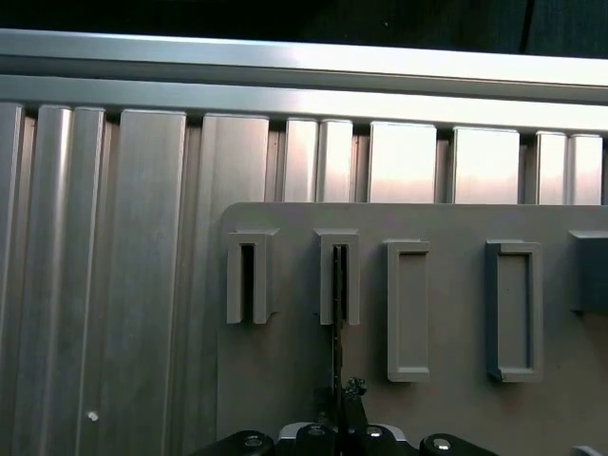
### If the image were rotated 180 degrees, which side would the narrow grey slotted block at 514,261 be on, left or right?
left

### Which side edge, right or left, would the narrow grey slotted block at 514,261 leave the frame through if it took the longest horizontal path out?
left

